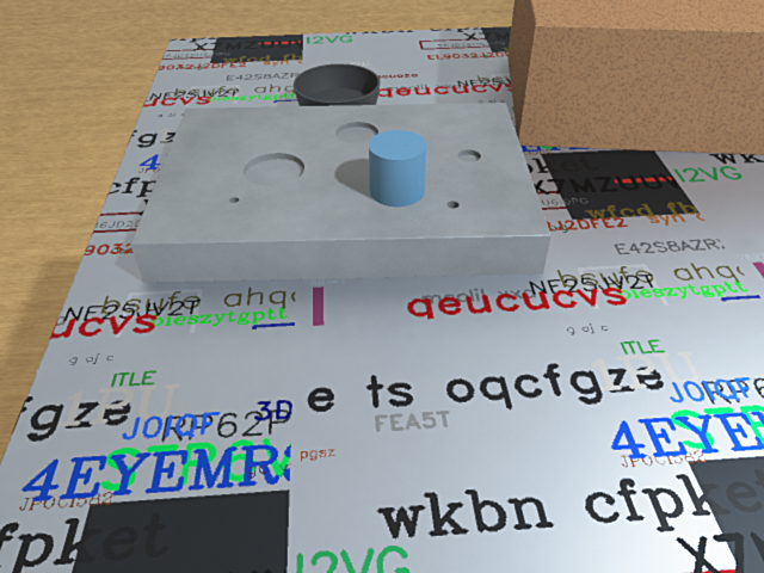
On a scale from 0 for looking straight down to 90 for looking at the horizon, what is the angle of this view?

48 deg.

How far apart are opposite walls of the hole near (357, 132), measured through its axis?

1.1 inches.

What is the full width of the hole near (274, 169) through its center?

1.4 inches.

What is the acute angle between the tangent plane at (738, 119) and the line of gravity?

0 deg.

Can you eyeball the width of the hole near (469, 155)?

0.5 inches.

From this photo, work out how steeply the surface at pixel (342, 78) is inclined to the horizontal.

78 deg.

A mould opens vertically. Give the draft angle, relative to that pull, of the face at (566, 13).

90 deg.

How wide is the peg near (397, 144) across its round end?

1.2 inches.

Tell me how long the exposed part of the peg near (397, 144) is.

1.2 inches.

